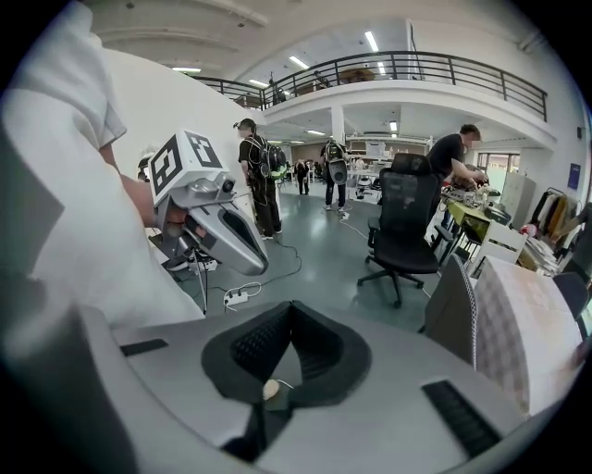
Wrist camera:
Q1. depth from camera for the surface at 196,299
Tell me briefly.
A1. Depth: 1.2 m.

Q2. Which is closer: the surface at 359,185, the surface at 397,265? Tell me briefly.
A2. The surface at 397,265 is nearer.

Q3. I need to know which is nearer the camera, the surface at 288,110 or the surface at 419,261. Tell me briefly.
A3. The surface at 419,261 is closer to the camera.

Q4. What's the camera's distance to the surface at 399,122? Tell me briefly.
A4. It's 3.0 m away.

Q5. What depth would a depth sensor at the camera report for the surface at 368,206? Tell me briefly.
A5. 3.1 m, roughly.

Q6. What distance is there between the surface at 399,122 and the surface at 368,206? Tell me briefly.
A6. My estimate is 3.2 m.

